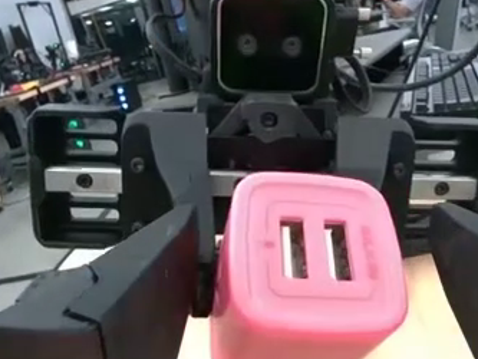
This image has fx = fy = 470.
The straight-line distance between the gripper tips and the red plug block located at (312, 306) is 33 mm.
